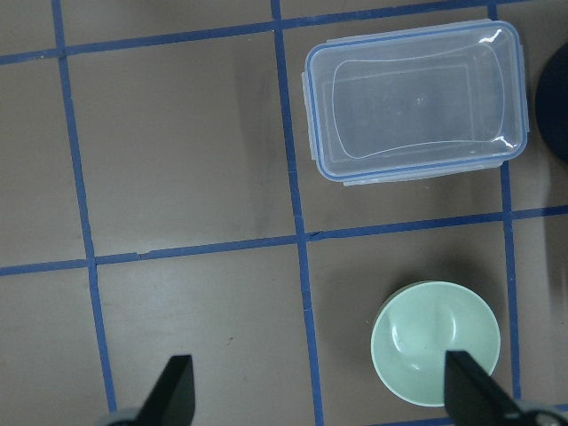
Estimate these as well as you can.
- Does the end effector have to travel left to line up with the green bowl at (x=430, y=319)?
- no
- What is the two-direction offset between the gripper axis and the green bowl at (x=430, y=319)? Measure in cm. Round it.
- Right 15 centimetres / down 10 centimetres.
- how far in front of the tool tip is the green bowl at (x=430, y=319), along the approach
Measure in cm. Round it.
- Approximately 31 centimetres.
